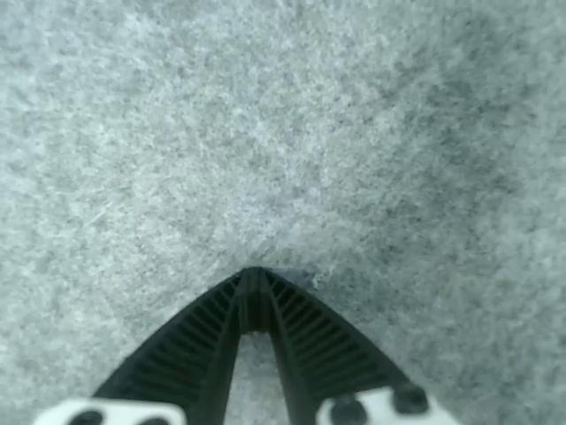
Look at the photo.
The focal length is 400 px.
Using depth, how far is the point at x=359, y=181 from the point at x=279, y=339? -> 59 mm
Say the depth of the point at x=359, y=181. -> 134 mm
Quick one: depth of the point at x=281, y=235? -> 136 mm
Is it more than 62 mm from the camera to the point at x=401, y=246? -> yes
dist the point at x=193, y=334 to the point at x=281, y=235? -> 49 mm
What is the direct line distance between the point at x=401, y=246 and the point at x=184, y=57? -> 94 mm
